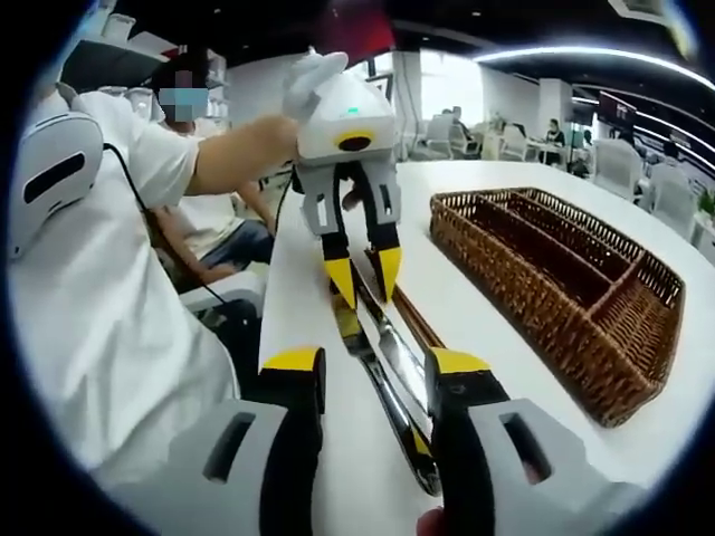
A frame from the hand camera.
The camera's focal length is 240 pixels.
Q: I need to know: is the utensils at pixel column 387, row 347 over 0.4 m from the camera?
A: No.
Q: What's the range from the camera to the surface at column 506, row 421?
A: Approximately 0.049 m.
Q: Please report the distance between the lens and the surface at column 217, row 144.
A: Approximately 0.254 m.
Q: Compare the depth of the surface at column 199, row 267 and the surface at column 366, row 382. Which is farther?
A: The surface at column 199, row 267.
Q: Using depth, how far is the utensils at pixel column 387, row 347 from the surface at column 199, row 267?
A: Approximately 0.670 m.
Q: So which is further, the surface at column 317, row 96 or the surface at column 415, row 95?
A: The surface at column 415, row 95.
